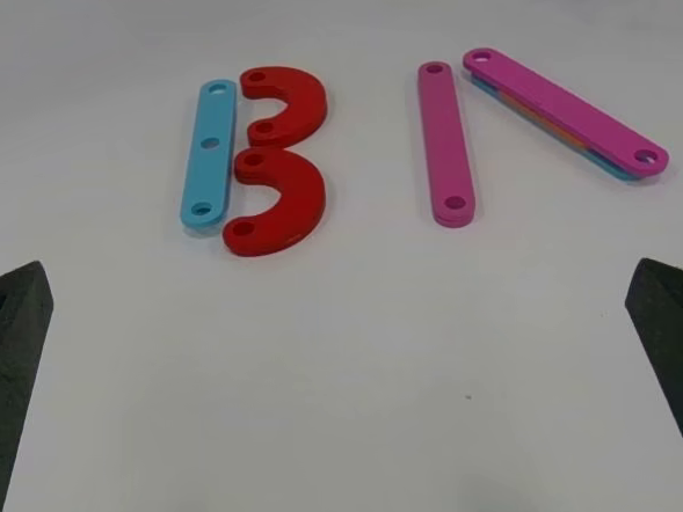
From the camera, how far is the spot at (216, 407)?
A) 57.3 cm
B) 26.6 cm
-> B)
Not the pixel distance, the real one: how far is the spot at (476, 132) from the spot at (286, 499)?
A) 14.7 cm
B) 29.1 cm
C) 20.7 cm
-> C)
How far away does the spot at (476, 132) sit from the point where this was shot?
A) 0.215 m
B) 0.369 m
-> B)
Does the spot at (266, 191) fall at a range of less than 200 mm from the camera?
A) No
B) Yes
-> A)
